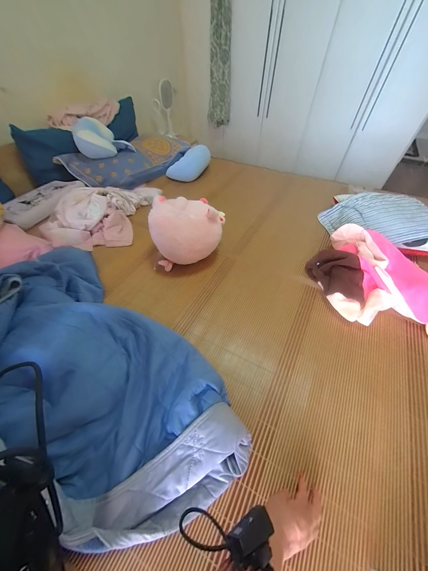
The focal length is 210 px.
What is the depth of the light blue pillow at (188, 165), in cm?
137.8
